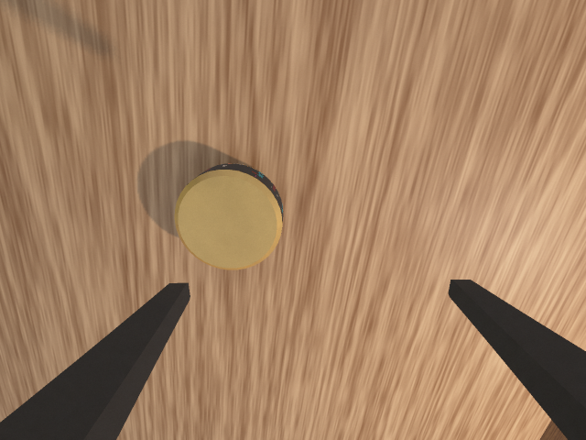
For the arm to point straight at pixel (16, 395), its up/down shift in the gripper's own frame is 9.5 inches down.
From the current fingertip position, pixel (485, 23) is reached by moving 5.1 inches to the right, 4.9 inches up and 5.9 inches forward.
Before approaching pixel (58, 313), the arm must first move 9.8 inches to the left and 5.0 inches down.
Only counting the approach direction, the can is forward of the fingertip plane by 4.7 inches.
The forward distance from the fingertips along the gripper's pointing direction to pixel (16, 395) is 6.2 inches.
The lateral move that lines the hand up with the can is 2.3 inches to the left.
